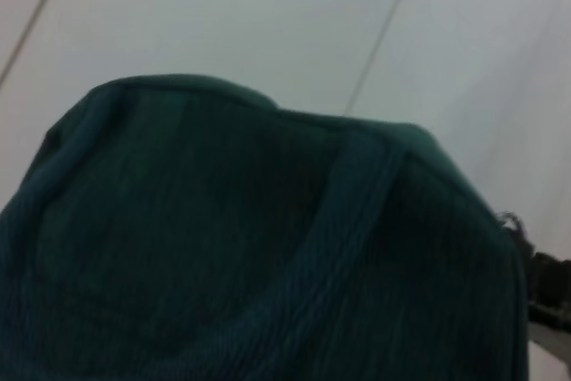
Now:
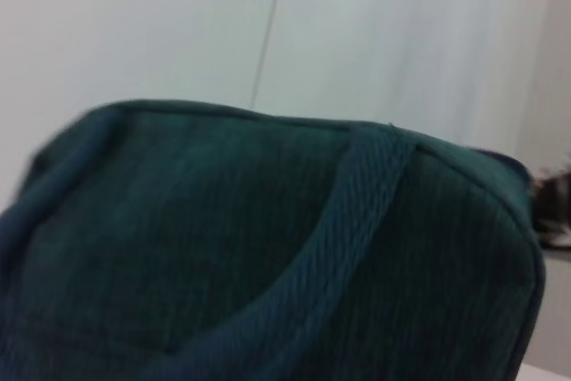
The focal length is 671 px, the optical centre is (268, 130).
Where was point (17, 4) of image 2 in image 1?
[125, 26]
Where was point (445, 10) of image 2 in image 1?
[532, 137]
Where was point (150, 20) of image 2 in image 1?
[238, 70]
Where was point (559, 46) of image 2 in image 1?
out of view
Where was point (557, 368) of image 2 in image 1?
out of view
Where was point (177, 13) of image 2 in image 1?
[264, 70]
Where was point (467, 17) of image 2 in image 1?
[555, 150]
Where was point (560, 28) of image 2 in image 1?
out of view
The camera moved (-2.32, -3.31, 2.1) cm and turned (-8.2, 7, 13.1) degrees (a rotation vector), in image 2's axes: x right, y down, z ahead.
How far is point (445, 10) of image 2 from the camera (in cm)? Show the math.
Same point in image 1: (532, 137)
Lens distortion: small
With the camera's turn undone = (532, 137) rotated by (8.2, -7, -13.1) degrees = (429, -7)
Parallax in y = -7 - 10 = -17 px
Pixels from centre = -7 - 130 = -137 px
Depth = (focal length · move down - pixels from centre · move ahead) / parallax = (671 · (-3.31) - (-137) · 2.1) / (-17) = (-2221.01 - (-287.7)) / (-17) = -1933.31 / (-17) = 113.7 cm
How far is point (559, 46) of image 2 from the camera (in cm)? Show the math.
Same point in image 1: out of view, so can't triangulate
Estimated depth ≈ 158.9 cm
